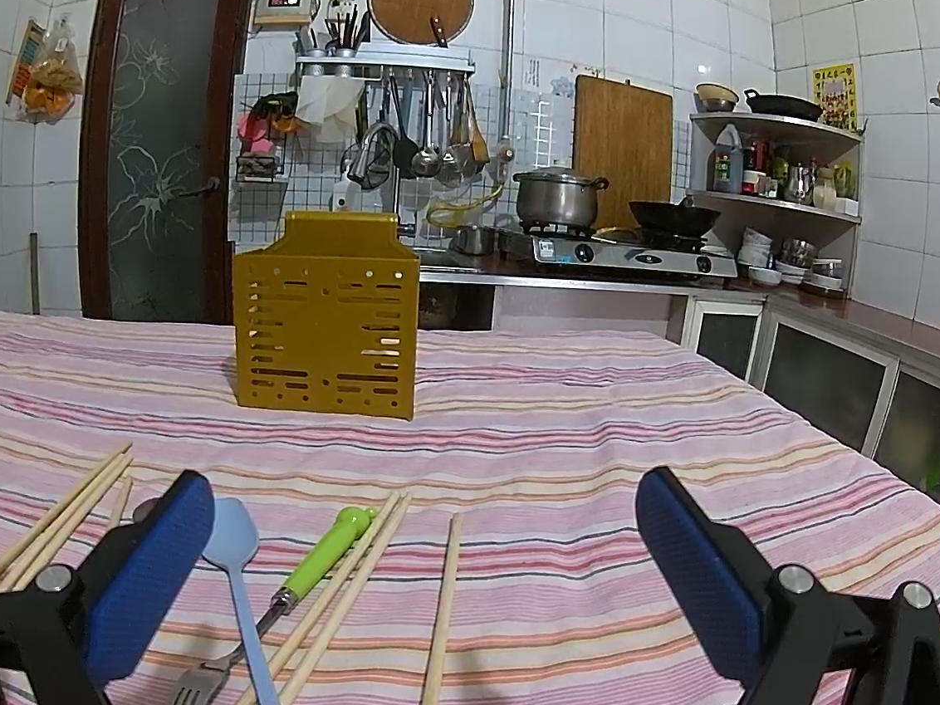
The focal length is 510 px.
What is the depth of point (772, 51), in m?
1.73
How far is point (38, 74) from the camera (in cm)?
129.9
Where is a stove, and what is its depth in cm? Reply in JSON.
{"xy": [551, 250], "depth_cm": 130.6}
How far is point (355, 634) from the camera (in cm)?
18.8
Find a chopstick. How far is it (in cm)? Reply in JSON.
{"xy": [445, 594], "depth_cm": 21.7}
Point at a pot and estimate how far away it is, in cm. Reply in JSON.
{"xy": [551, 197], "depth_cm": 138.9}
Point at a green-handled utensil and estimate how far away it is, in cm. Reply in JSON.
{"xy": [201, 684], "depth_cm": 14.7}
